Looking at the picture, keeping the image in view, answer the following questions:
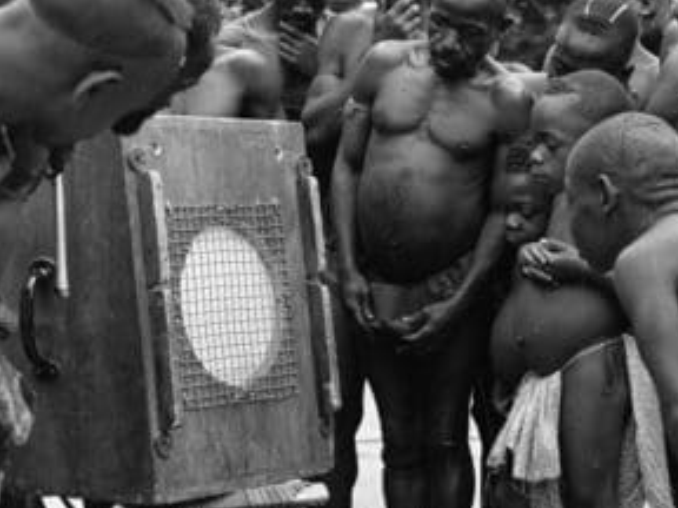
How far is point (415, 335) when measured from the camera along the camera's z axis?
6.17 meters

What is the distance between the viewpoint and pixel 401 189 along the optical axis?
625cm

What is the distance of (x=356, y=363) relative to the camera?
651 centimetres

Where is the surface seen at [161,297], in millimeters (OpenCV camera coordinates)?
(-441, 108, 5048)

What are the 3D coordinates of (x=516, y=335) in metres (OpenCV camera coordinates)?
(0.51, 0.23, 5.83)

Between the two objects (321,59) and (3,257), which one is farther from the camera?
(321,59)

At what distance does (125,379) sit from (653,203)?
1.38m

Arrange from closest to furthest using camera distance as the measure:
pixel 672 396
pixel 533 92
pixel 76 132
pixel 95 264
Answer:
1. pixel 76 132
2. pixel 672 396
3. pixel 95 264
4. pixel 533 92

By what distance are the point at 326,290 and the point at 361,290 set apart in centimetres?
83

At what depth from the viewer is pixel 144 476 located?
16.4 ft

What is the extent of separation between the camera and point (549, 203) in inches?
236

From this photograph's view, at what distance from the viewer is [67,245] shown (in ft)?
16.9

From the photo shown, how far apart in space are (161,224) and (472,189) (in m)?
1.48

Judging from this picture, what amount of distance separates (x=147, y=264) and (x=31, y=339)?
373mm

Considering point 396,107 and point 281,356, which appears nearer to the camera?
point 281,356

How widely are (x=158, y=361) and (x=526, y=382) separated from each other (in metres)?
1.24

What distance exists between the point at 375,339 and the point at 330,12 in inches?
64.4

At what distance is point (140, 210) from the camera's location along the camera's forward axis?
5.06 m

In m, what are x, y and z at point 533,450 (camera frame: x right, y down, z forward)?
(0.55, 0.55, 5.65)

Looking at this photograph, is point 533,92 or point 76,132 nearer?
point 76,132

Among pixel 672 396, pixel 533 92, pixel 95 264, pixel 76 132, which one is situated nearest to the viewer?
pixel 76 132

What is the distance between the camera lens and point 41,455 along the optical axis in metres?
5.20

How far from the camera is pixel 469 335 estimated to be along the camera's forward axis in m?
6.23
